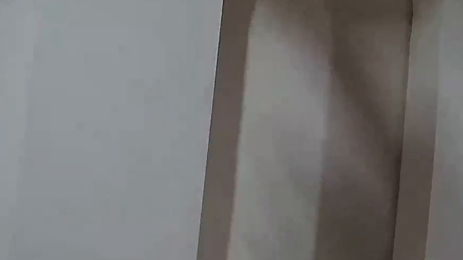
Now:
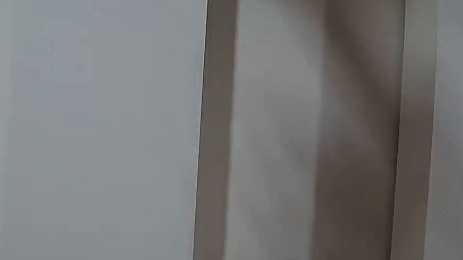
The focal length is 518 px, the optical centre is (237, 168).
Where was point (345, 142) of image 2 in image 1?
[348, 176]
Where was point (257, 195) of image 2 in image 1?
[260, 224]
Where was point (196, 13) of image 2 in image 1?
[207, 46]
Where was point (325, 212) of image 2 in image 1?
[325, 244]
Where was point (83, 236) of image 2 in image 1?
[88, 254]
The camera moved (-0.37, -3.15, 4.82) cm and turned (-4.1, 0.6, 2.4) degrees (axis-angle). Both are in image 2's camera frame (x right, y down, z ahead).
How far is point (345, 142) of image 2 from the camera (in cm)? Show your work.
Match in image 1: (348, 176)
Lens distortion: small
Corrected for the turn = (348, 176) rotated by (4.1, -0.6, -2.4) degrees = (342, 134)
Parallax in y = 134 - 142 = -8 px, too small to triangulate
Depth by eye ~ 202.6 cm
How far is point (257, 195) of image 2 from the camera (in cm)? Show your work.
Match in image 1: (260, 224)
Lens distortion: small
Corrected for the turn = (260, 224) rotated by (4.1, -0.6, -2.4) degrees = (256, 186)
Parallax in y = 186 - 195 = -9 px, too small to triangulate
Depth by eye ~ 189.6 cm
